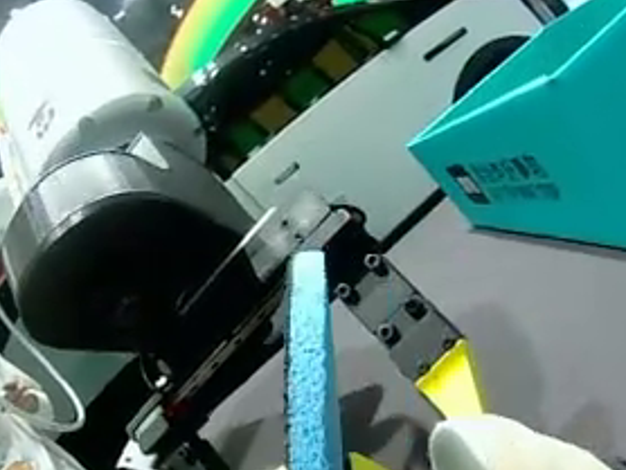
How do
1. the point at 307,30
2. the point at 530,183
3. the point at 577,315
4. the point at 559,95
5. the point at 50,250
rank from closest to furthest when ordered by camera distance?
the point at 50,250
the point at 559,95
the point at 577,315
the point at 530,183
the point at 307,30

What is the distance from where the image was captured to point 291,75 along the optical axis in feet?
8.78

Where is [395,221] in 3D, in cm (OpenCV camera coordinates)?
(44.8, -7.8, 259.7)

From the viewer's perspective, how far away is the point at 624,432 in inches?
6.99

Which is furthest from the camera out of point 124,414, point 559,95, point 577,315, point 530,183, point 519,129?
point 124,414

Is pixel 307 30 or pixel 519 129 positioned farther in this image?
pixel 307 30

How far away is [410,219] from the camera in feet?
8.56

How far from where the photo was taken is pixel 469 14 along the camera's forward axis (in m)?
2.51

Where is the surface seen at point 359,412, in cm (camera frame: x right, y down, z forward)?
(4.3, 16.6, 42.5)

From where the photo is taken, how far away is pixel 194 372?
0.605ft

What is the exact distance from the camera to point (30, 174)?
0.21 m

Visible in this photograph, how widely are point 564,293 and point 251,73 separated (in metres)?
2.54

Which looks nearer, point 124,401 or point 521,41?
point 124,401

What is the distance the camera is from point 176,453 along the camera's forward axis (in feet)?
0.58

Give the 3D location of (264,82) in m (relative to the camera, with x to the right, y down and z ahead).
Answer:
(-0.286, -0.903, 2.705)

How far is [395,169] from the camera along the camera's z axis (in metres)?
2.56

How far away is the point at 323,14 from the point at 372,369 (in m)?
2.39

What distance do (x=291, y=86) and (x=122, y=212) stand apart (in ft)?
8.79

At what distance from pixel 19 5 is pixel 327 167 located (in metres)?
5.21

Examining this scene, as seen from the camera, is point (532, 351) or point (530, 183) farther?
point (530, 183)

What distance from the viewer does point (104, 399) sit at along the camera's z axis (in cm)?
225.5

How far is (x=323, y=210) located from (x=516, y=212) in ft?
1.10

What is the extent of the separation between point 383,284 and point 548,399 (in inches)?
6.51
